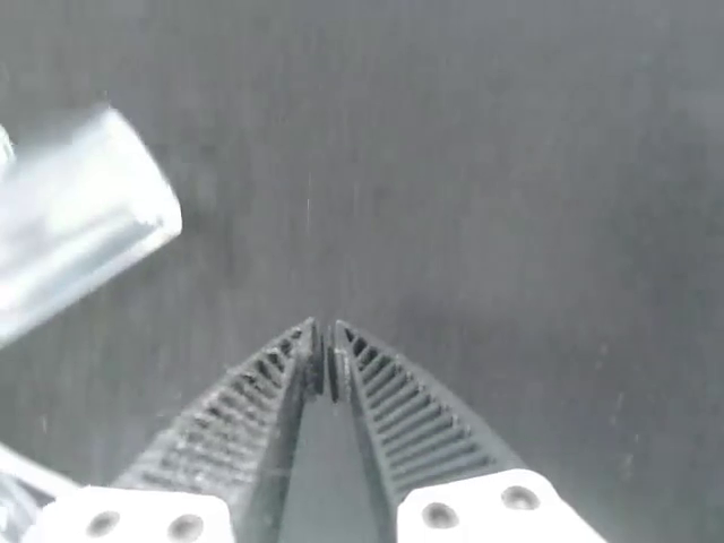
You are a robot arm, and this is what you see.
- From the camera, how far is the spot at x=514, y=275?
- 17.4 cm
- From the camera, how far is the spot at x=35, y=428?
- 15.5 cm
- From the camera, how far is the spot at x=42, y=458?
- 15.2 cm
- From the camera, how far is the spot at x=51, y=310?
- 16.3 cm
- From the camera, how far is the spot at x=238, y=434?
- 9.4 cm
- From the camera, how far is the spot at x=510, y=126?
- 19.3 cm
